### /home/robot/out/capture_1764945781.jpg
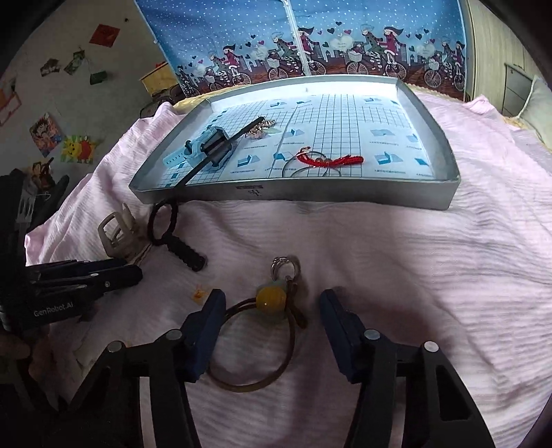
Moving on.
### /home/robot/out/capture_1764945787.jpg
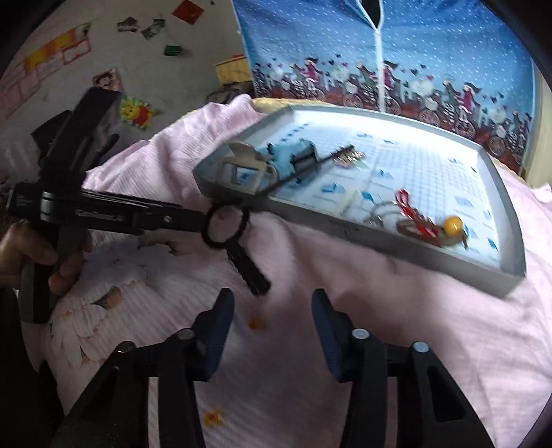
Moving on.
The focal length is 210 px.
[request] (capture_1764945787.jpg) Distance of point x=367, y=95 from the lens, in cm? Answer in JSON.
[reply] {"result_cm": 71}
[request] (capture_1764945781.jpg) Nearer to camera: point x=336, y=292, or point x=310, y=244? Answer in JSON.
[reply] {"result": "point x=336, y=292"}
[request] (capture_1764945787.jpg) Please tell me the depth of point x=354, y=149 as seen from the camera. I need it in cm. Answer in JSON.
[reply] {"result_cm": 23}
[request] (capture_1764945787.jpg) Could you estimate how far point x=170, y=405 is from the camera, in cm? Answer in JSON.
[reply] {"result_cm": 4}
